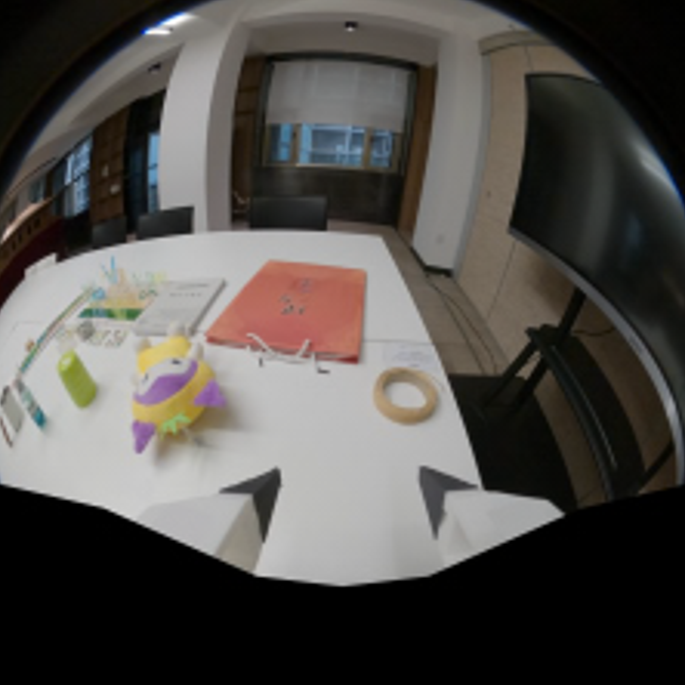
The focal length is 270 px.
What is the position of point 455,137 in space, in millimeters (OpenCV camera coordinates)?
(1066, -1953, 1807)

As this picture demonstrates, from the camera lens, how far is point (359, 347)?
0.483 metres

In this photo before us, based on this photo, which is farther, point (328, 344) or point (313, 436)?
point (328, 344)

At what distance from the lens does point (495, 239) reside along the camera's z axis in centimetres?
186.4

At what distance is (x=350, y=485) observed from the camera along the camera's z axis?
0.299 meters

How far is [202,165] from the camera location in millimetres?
1924

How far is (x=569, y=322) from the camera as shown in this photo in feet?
2.532

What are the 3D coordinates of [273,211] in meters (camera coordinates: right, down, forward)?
(-0.421, -0.798, 1.464)

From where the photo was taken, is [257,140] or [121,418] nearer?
[121,418]

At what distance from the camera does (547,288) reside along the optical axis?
49.90 inches

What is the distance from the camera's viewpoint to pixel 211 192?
226.4 centimetres

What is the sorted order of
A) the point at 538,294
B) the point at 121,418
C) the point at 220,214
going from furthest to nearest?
1. the point at 220,214
2. the point at 538,294
3. the point at 121,418

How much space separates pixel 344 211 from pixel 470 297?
301.0 cm

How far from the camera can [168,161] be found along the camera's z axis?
180.5 cm

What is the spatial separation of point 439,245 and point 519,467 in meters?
2.264

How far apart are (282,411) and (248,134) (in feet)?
15.085

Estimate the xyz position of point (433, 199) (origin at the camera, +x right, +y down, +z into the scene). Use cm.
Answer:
(95.9, -151.8, 244.3)

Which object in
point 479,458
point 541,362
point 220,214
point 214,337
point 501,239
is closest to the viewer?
point 214,337

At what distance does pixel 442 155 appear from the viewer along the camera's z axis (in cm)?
208.6

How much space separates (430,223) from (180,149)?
2.760 meters

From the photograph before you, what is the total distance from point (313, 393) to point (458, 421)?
236 mm

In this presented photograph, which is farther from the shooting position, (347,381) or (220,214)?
(220,214)

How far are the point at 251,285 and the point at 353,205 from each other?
14.091 feet
